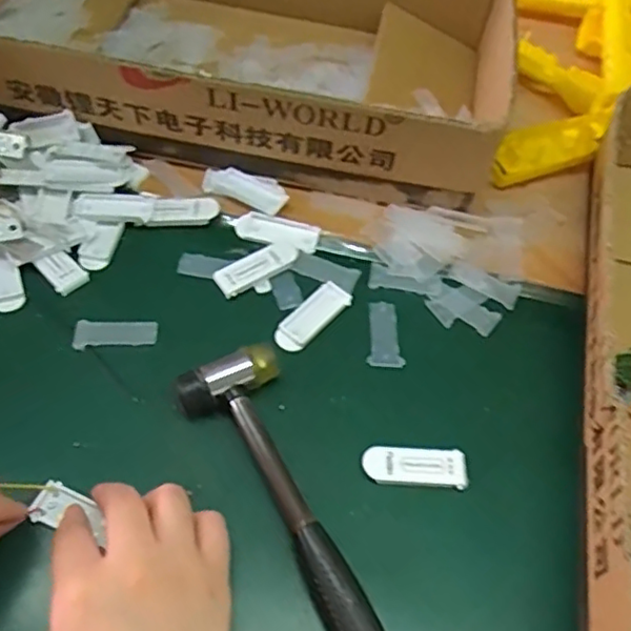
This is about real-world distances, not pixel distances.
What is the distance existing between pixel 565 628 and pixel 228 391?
0.212m

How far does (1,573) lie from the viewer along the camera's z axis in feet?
1.135

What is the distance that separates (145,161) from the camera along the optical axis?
48.5cm

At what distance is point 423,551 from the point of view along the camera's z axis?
34.9 centimetres

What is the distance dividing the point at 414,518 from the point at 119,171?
11.90 inches

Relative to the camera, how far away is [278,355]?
40.0 centimetres

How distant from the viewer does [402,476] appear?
367mm

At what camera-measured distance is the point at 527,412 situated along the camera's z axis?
15.85 inches

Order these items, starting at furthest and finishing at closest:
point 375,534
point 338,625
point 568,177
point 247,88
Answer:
point 568,177 → point 247,88 → point 375,534 → point 338,625

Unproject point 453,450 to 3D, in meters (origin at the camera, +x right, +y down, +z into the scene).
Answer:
(0.079, 0.078, 0.379)

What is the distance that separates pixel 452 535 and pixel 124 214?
296mm

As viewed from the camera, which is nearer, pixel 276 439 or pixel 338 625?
pixel 338 625

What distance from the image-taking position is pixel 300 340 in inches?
16.47

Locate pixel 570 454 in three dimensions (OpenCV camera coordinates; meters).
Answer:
(0.148, 0.081, 0.384)

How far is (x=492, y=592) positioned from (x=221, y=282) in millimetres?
241

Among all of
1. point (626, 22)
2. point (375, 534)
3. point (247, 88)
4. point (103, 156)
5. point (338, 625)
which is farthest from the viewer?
point (626, 22)

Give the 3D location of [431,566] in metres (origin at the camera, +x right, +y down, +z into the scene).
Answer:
(0.061, 0.131, 0.345)

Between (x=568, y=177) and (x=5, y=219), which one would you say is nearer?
(x=5, y=219)

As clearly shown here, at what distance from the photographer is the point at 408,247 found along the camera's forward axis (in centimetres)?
45.2

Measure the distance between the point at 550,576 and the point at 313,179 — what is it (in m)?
0.295

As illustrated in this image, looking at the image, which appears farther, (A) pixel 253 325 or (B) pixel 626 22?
(B) pixel 626 22

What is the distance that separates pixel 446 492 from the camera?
0.367 meters

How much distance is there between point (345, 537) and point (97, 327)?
0.194 metres
